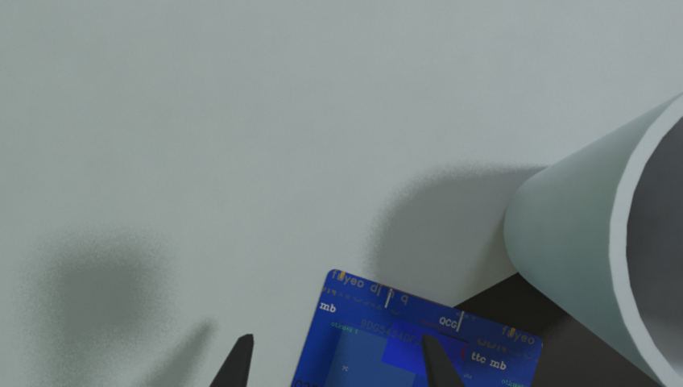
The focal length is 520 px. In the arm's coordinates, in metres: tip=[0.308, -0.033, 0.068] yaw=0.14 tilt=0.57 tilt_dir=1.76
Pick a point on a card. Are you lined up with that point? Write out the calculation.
Card: pixel (388, 337)
Spot straight below the gripper: (343, 299)
Error right in the picture ≈ 0.017 m
Error up in the picture ≈ -0.015 m
Picture right, in the arm's axes = (cos(yaw), sin(yaw)) = (cos(0.14), sin(0.14)) = (0.990, 0.140)
Picture up, in the arm's axes = (-sin(yaw), cos(yaw)) = (-0.140, 0.990)
Move = error right × picture right + error up × picture up = 0.017 × (0.990, 0.140) + (-0.015) × (-0.140, 0.990) = (0.019, -0.012) m
New position = tip + move = (0.308, -0.033) + (0.019, -0.012) = (0.327, -0.045) m
Length of the move = √(0.019² + (-0.012)²) = 0.022 m
Lined up (within 0.02 m)? 0.022 ≥ 0.02, so no
